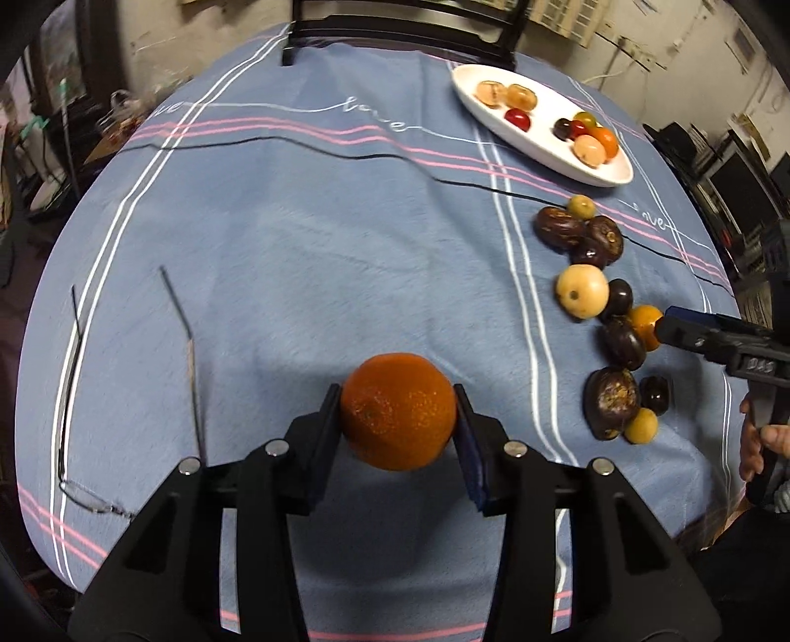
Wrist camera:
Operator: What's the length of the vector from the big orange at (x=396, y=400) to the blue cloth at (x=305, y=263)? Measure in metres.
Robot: 0.105 m
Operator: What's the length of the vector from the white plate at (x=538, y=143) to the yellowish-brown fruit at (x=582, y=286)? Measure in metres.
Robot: 0.143 m
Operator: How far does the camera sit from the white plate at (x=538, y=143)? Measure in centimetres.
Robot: 22.0 cm
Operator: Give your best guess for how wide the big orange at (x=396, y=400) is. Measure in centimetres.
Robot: 4.0 cm
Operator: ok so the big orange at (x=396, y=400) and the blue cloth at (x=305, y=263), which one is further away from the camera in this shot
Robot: The blue cloth
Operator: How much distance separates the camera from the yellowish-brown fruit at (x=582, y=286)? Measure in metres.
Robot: 0.173 m
